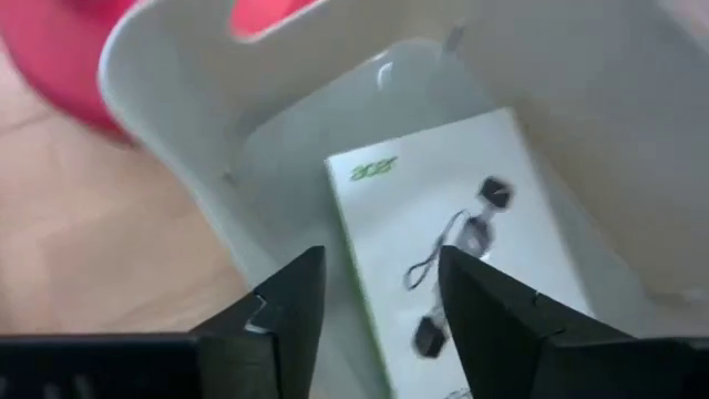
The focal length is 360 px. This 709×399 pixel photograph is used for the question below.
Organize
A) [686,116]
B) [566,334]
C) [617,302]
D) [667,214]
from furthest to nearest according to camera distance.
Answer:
[617,302] → [667,214] → [686,116] → [566,334]

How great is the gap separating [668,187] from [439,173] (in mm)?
87

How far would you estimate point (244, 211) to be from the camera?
0.536 feet

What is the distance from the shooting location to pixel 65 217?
0.548 ft

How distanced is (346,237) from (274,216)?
0.035 metres

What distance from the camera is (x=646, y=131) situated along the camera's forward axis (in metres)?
0.130

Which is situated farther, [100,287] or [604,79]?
[100,287]

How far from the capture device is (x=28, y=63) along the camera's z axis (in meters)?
0.153

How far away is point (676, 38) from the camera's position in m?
0.107

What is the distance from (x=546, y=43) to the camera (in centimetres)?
14.1

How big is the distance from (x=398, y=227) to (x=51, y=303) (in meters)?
0.159

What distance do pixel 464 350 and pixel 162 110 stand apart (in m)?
0.112

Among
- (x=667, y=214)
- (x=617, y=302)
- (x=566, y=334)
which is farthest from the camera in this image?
(x=617, y=302)

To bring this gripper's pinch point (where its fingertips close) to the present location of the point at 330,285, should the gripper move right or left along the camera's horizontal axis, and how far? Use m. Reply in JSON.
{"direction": "left", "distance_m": 0.022}

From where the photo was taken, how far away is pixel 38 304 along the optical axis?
0.158 m

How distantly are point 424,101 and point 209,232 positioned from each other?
12.3cm

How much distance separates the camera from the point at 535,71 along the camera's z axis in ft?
0.502

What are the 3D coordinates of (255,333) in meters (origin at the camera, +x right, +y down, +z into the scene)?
(-0.017, 0.021, 0.058)

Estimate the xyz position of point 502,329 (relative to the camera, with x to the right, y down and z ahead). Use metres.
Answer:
(0.029, 0.025, 0.071)

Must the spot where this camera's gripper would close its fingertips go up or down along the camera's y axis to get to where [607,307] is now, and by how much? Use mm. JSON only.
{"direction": "down", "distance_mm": 29}

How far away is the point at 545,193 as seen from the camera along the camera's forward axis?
17.3 cm

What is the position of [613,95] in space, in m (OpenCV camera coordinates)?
(0.096, -0.040, 0.133)

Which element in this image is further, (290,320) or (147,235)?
(147,235)

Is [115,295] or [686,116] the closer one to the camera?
[686,116]

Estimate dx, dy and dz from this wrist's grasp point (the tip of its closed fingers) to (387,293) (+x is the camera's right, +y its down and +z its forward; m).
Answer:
(0.003, 0.020, 0.045)

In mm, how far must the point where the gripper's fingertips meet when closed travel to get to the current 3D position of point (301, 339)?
42

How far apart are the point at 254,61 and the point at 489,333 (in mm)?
122
